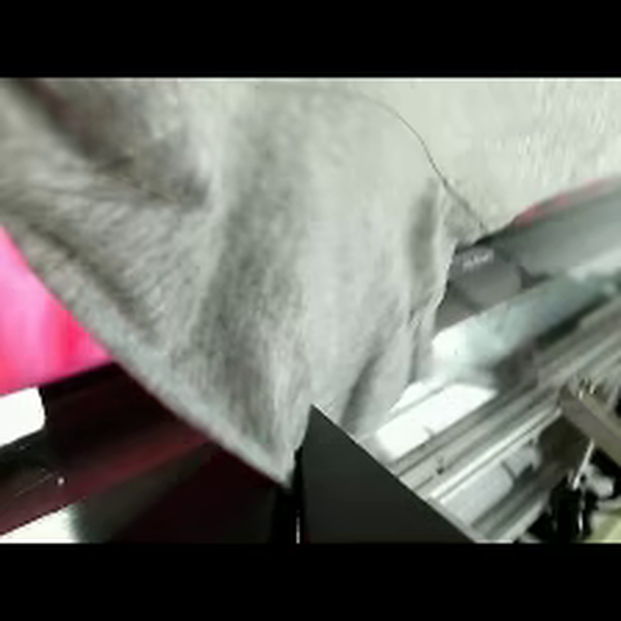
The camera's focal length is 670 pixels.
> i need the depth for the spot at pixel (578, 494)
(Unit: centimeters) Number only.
59.3
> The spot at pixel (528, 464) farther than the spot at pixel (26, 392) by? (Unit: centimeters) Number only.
34.8
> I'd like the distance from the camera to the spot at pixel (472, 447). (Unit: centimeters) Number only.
41.7
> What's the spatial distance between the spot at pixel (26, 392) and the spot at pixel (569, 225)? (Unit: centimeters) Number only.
34.3
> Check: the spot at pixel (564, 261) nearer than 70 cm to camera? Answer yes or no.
yes
